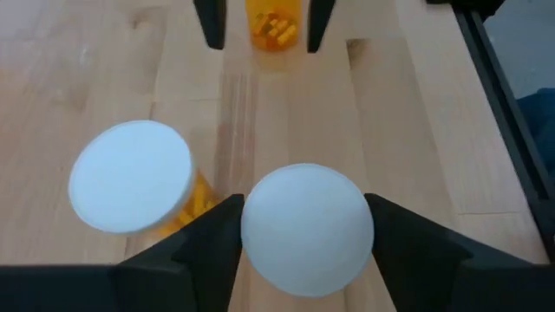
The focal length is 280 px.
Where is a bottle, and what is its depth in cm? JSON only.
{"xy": [272, 14], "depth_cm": 18.6}
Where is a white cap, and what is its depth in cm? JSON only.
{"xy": [307, 224], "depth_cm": 9.1}
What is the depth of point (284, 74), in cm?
19.8
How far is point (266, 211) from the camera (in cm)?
9.4
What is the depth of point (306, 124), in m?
0.18
